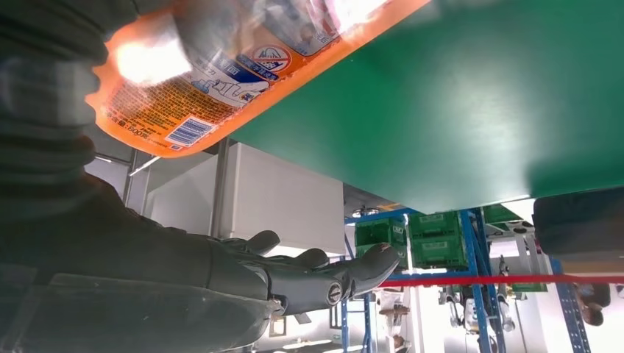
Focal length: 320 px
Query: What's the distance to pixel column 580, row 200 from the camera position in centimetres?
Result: 54
